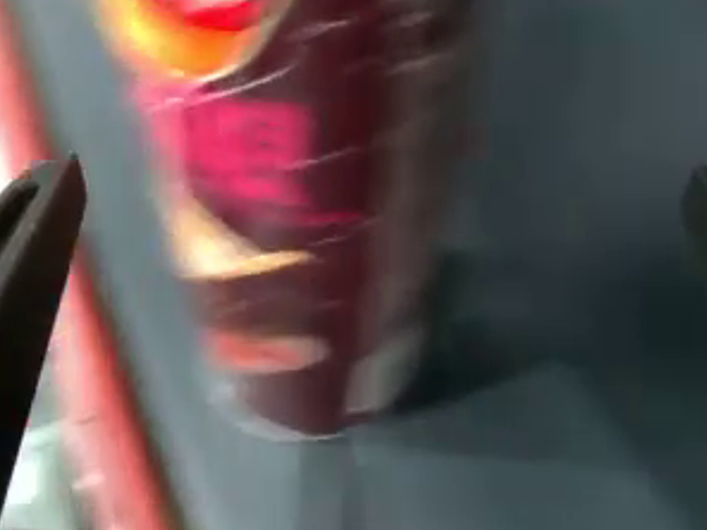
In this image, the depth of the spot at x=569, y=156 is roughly 29 centimetres.
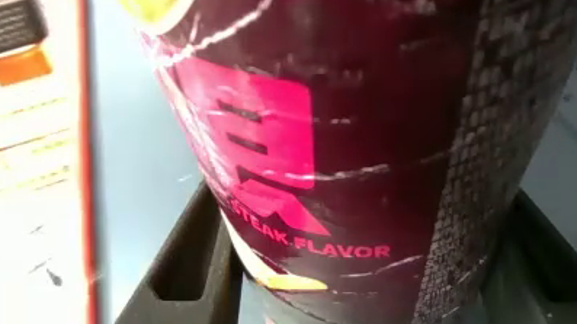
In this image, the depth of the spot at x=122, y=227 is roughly 29 centimetres.
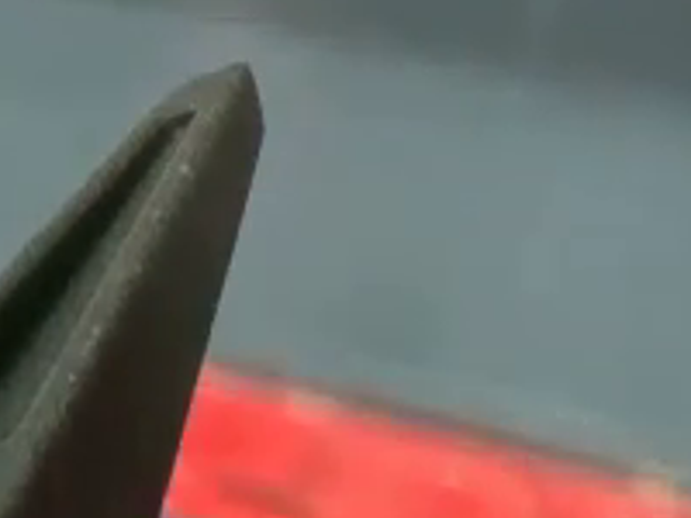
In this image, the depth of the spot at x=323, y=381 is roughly 28 centimetres.
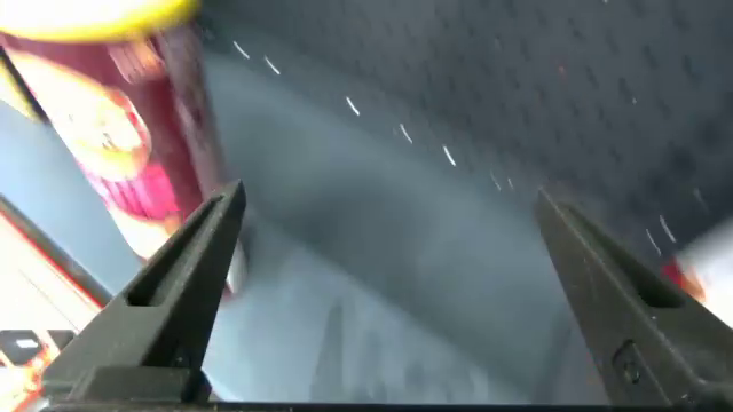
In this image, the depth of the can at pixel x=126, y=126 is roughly 15 centimetres.
